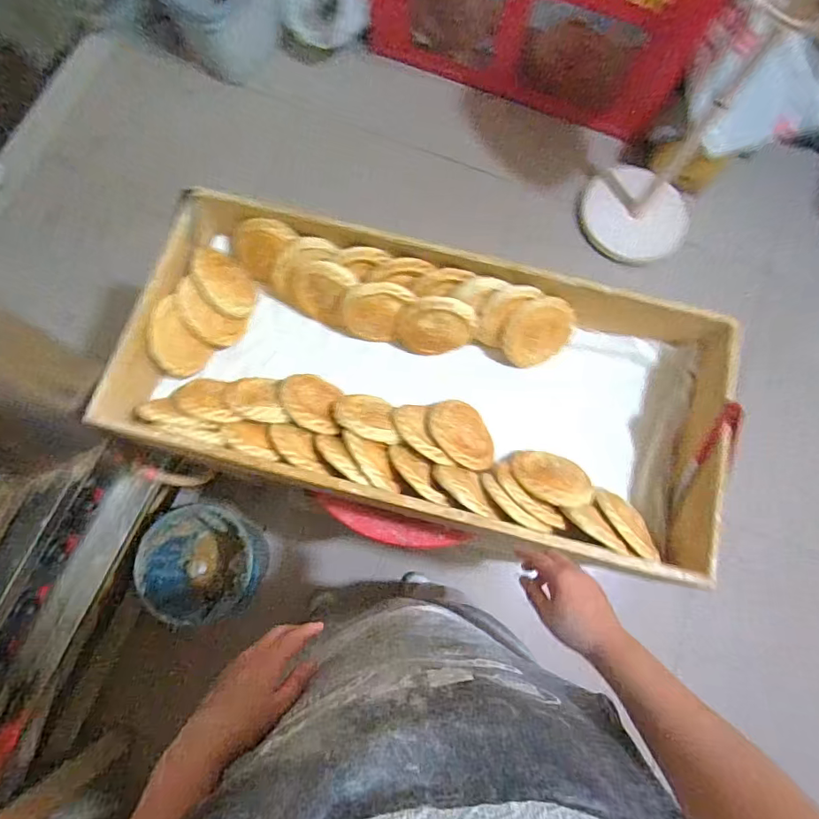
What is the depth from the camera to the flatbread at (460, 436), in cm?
78.5
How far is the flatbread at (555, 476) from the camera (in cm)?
77.8
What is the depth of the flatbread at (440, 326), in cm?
82.9
